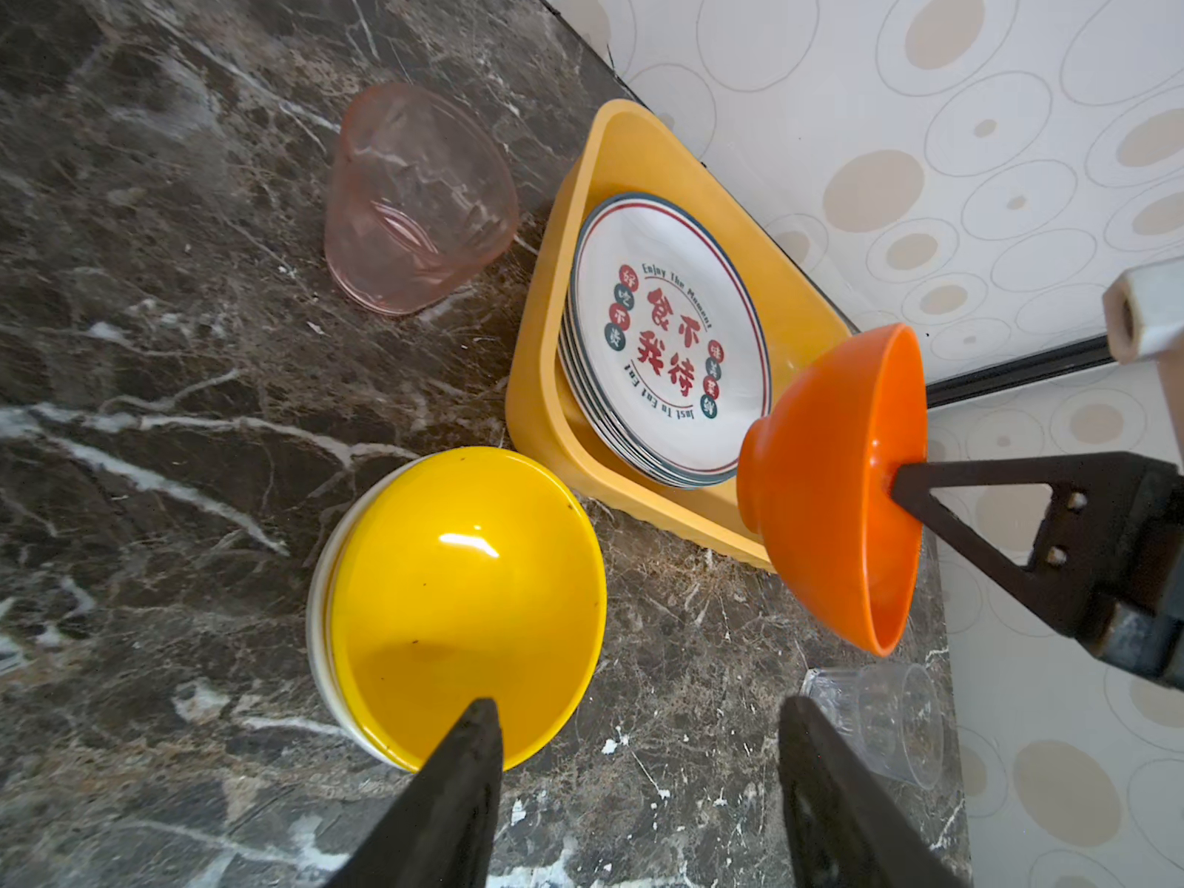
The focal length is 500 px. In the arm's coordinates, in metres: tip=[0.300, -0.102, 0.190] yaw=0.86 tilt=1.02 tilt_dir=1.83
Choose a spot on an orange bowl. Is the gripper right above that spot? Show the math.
Orange bowl: at (845, 427)
Where the gripper would land: (356, 671)
Error right in the image ≈ 0.080 m
Error up in the image ≈ 0.073 m
Image right, in the arm's axes = (cos(yaw), sin(yaw)) = (cos(0.86), sin(0.86)) = (0.652, 0.758)
Image up, in the arm's axes = (-sin(yaw), cos(yaw)) = (-0.758, 0.652)
Move = error right · image right + error up · image up = 0.080 · (0.652, 0.758) + 0.073 · (-0.758, 0.652) = (-0.003, 0.108) m
New position = tip + move = (0.300, -0.102) + (-0.003, 0.108) = (0.297, 0.006) m
Distance to move = √((-0.003)² + 0.108²) = 0.108 m
Lined up (within 0.02 m)? 0.108 ≥ 0.02, so no
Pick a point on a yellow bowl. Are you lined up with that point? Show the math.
Yellow bowl: at (465, 608)
Where the gripper would land: (356, 671)
Error right in the image ≈ 0.029 m
Error up in the image ≈ 0.023 m
Image right, in the arm's axes = (cos(yaw), sin(yaw)) = (cos(0.86), sin(0.86)) = (0.652, 0.758)
Image up, in the arm's axes = (-sin(yaw), cos(yaw)) = (-0.758, 0.652)
Move = error right · image right + error up · image up = 0.029 · (0.652, 0.758) + 0.023 · (-0.758, 0.652) = (0.001, 0.037) m
New position = tip + move = (0.300, -0.102) + (0.001, 0.037) = (0.301, -0.065) m
Distance to move = √(0.001² + 0.037²) = 0.037 m
Lined up (within 0.02 m)? 0.037 ≥ 0.02, so no
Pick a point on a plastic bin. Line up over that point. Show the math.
Plastic bin: at (633, 158)
Where the gripper would land: (356, 671)
Error right in the image ≈ 0.114 m
Error up in the image ≈ 0.307 m
Image right, in the arm's axes = (cos(yaw), sin(yaw)) = (cos(0.86), sin(0.86)) = (0.652, 0.758)
Image up, in the arm's axes = (-sin(yaw), cos(yaw)) = (-0.758, 0.652)
Move = error right · image right + error up · image up = 0.114 · (0.652, 0.758) + 0.307 · (-0.758, 0.652) = (-0.158, 0.287) m
New position = tip + move = (0.300, -0.102) + (-0.158, 0.287) = (0.142, 0.185) m
Distance to move = √((-0.158)² + 0.287²) = 0.328 m
Already lined up (within 0.02 m)? 0.328 ≥ 0.02, so no
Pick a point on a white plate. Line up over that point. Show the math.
White plate: at (662, 316)
Where the gripper would land: (356, 671)
Error right in the image ≈ 0.163 m
Error up in the image ≈ 0.218 m
Image right, in the arm's axes = (cos(yaw), sin(yaw)) = (cos(0.86), sin(0.86)) = (0.652, 0.758)
Image up, in the arm's axes = (-sin(yaw), cos(yaw)) = (-0.758, 0.652)
Move = error right · image right + error up · image up = 0.163 · (0.652, 0.758) + 0.218 · (-0.758, 0.652) = (-0.059, 0.266) m
New position = tip + move = (0.300, -0.102) + (-0.059, 0.266) = (0.241, 0.164) m
Distance to move = √((-0.059)² + 0.266²) = 0.272 m
Already lined up (within 0.02 m)? 0.272 ≥ 0.02, so no
